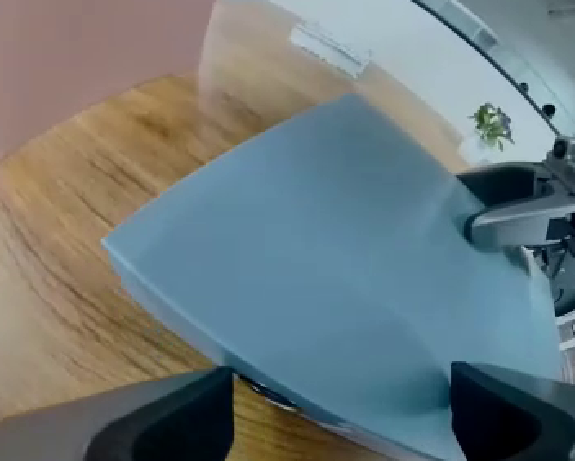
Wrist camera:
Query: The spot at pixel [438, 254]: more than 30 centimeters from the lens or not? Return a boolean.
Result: False
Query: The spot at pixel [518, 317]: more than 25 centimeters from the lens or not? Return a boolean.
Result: False
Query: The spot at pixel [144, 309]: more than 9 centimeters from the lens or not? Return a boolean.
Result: True
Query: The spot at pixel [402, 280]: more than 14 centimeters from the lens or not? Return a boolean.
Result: False
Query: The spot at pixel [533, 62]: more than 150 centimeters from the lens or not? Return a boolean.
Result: True
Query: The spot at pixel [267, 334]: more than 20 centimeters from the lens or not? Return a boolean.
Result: False
